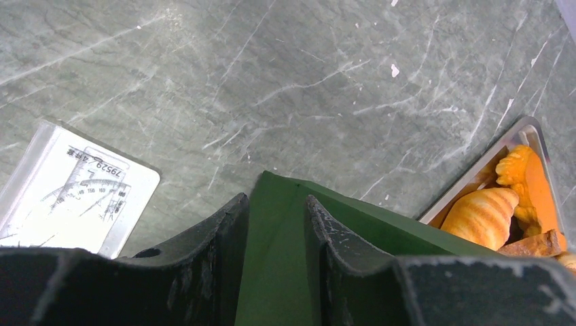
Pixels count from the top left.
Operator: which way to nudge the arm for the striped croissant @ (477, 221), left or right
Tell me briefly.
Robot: Right, I think.
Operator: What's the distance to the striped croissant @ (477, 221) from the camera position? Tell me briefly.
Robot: 33.4 cm or so.
